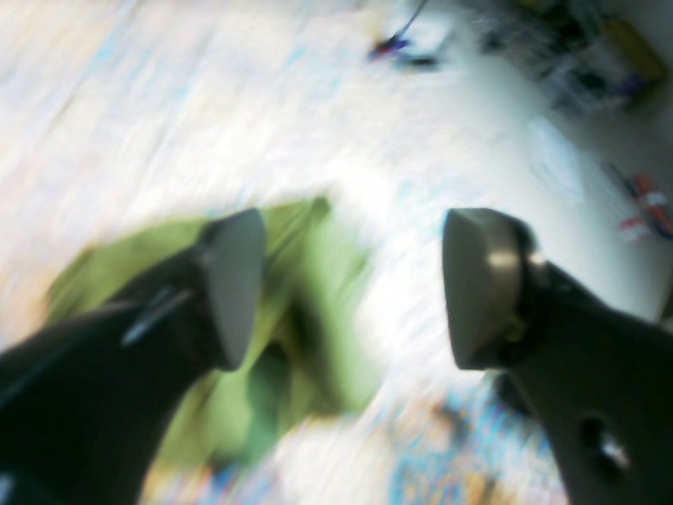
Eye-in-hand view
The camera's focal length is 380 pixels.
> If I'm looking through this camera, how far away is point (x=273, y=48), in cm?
about 49.2 centimetres
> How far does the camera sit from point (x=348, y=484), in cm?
about 31.6 centimetres
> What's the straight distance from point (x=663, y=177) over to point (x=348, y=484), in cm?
about 128.6 centimetres
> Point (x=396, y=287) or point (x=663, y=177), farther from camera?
point (x=663, y=177)
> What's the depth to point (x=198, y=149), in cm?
about 38.5 centimetres
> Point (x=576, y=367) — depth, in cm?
about 6.4 centimetres
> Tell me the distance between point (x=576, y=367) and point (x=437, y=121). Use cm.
about 60.3 centimetres
